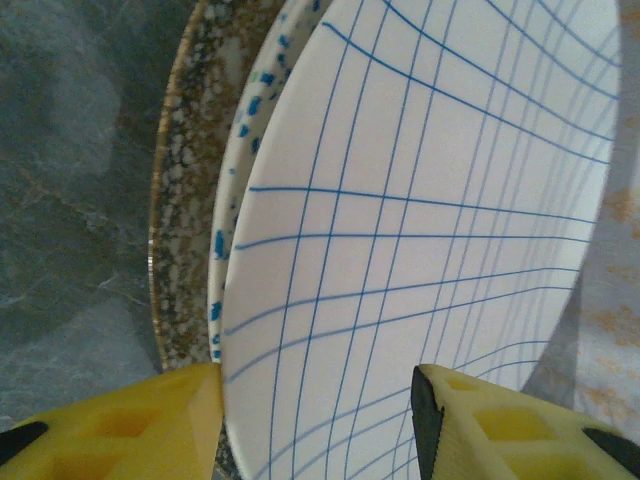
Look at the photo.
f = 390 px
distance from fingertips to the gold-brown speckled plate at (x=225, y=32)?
87 mm

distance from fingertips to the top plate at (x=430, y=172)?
89 mm

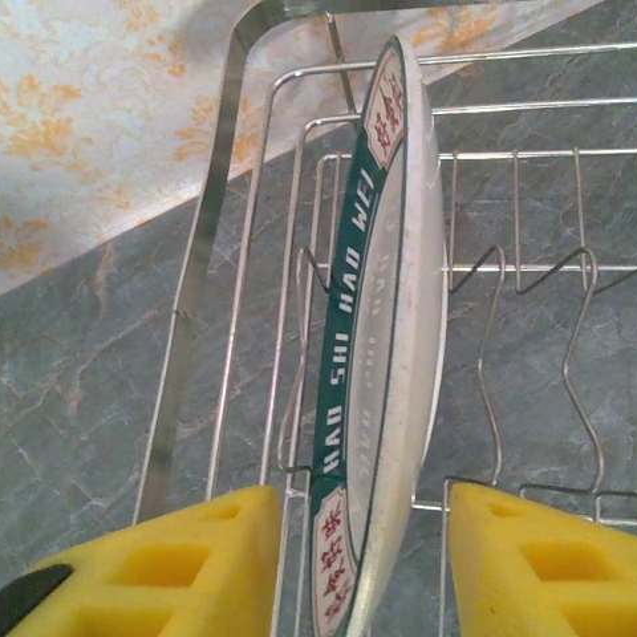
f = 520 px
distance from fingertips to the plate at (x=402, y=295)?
39 mm

